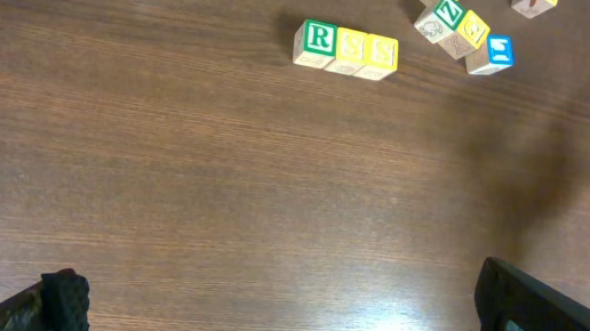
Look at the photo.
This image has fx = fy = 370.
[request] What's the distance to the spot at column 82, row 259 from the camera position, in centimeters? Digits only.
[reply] 27.3
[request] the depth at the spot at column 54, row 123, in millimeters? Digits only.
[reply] 275
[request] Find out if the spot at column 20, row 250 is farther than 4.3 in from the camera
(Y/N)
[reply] Y
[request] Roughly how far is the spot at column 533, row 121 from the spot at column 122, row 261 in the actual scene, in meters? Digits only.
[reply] 0.445
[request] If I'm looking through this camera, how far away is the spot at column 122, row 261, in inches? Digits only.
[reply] 11.1
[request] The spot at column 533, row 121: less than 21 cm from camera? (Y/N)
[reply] N
